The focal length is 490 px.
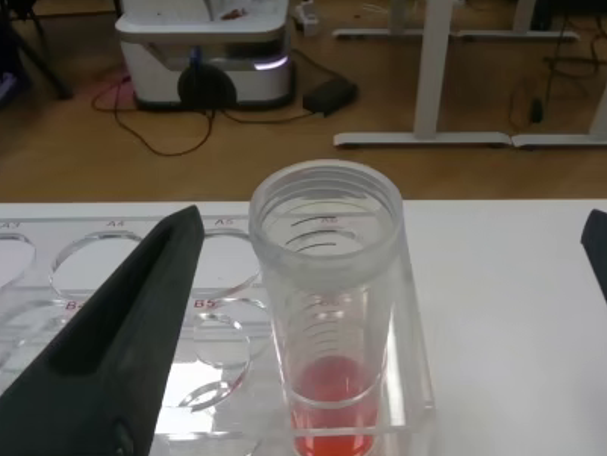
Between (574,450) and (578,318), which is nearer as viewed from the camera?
(574,450)

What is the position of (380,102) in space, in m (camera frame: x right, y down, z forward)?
(0.298, -0.477, 1.856)

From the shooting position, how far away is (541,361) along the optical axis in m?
0.194

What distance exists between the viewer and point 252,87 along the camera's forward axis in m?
1.785

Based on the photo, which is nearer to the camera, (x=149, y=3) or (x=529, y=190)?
(x=529, y=190)

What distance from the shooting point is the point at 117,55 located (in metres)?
2.238

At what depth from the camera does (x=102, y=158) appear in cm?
164.9

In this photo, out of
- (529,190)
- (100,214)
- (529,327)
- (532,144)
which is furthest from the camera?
(532,144)

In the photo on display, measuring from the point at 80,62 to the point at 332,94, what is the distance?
3.715 ft

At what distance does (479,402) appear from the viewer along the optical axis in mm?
183

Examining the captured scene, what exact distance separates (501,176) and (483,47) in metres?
1.002

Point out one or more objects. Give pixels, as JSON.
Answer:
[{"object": "red tube", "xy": [327, 329]}]

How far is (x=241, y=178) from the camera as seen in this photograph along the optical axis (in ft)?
5.039

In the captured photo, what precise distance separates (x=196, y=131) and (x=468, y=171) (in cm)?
93.3

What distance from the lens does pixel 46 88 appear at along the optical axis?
6.672ft

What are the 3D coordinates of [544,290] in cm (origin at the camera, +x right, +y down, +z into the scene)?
(11.6, 3.0, 22.3)

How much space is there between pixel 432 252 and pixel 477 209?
46 millimetres

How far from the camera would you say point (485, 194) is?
1418 mm
